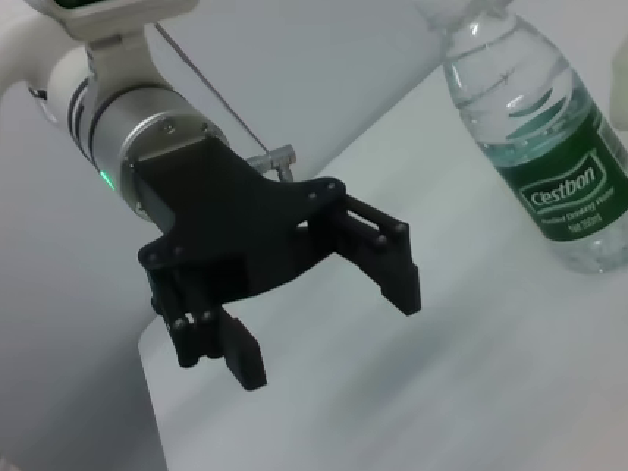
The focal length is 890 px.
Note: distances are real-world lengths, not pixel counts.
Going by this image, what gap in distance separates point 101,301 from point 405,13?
1.372ft

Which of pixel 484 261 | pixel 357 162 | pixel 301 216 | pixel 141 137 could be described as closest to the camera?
pixel 301 216

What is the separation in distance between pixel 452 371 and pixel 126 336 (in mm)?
487

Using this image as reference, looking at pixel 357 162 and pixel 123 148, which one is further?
pixel 357 162

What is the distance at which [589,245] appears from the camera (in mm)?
457

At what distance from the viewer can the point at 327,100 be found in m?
0.897

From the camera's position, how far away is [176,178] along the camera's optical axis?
395 millimetres

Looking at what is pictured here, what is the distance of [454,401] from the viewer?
1.537 ft

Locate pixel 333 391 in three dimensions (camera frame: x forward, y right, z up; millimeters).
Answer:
(555, 12, -97)

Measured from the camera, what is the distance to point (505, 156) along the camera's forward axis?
441 mm

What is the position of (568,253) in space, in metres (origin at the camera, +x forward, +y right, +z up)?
(0.468, 0.135, -0.009)

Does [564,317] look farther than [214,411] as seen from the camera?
No

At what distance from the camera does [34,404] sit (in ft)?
2.914

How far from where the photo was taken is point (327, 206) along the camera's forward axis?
383mm

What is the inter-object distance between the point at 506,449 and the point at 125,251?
0.544m

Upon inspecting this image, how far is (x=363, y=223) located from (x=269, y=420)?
0.236 metres

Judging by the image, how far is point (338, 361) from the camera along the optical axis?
578 millimetres
